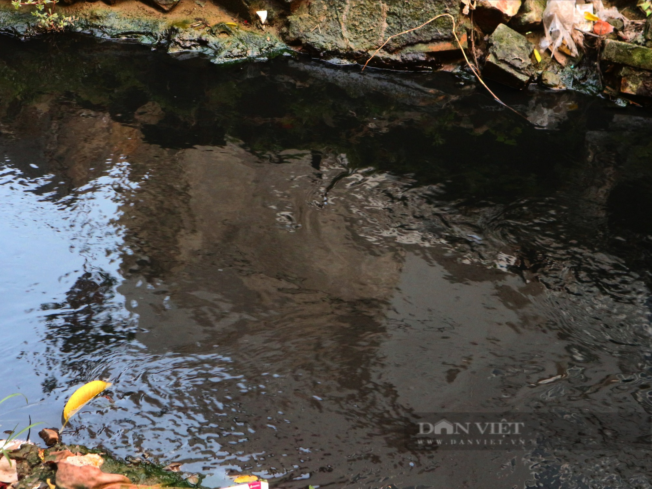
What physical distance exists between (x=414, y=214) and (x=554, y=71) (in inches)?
123

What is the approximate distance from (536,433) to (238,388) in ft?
3.78

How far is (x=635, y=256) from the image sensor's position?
3.02 m

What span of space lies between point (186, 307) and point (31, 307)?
70cm

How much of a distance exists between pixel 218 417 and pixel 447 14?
484cm

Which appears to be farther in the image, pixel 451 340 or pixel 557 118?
pixel 557 118

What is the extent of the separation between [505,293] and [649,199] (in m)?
1.57

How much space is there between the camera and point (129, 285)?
2643mm

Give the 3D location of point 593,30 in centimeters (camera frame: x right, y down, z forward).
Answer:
(262, -210, 532)

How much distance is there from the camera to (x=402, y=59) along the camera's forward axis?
556cm

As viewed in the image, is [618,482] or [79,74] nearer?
[618,482]

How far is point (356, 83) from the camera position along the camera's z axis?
5.16m

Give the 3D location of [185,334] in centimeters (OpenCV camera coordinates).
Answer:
(-61, 39, 238)

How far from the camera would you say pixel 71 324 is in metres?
2.40

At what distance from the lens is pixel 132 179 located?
3.44 meters

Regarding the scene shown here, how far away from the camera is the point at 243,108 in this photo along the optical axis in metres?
4.44

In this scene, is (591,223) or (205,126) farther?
(205,126)

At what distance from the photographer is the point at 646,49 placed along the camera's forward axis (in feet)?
16.2

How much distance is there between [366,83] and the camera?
518cm

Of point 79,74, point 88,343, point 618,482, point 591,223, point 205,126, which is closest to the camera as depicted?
point 618,482

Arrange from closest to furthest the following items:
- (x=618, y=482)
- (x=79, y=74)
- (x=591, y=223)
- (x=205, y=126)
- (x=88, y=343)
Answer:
(x=618, y=482) < (x=88, y=343) < (x=591, y=223) < (x=205, y=126) < (x=79, y=74)

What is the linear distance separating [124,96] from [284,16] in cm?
219

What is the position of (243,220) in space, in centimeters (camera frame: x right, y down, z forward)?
(-47, -14, 312)
